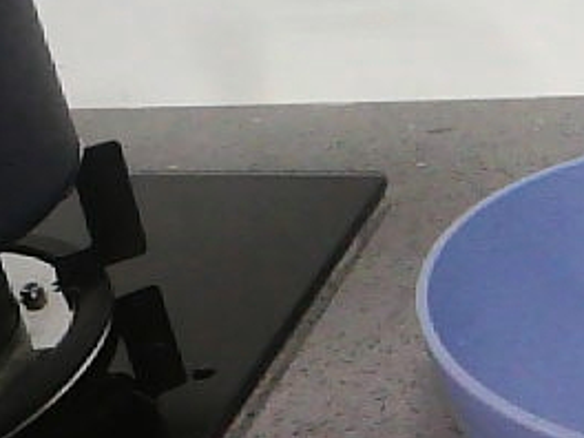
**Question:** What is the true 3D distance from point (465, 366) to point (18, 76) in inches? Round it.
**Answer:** 7 in

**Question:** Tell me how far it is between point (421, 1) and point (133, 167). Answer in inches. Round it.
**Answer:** 7 in

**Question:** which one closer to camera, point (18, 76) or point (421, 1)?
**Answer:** Point (18, 76)

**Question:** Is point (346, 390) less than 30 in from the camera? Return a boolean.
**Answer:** True

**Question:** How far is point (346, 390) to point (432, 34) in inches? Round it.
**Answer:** 11 in

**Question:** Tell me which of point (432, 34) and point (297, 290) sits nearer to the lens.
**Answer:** Point (297, 290)

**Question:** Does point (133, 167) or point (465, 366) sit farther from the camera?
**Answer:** Point (133, 167)

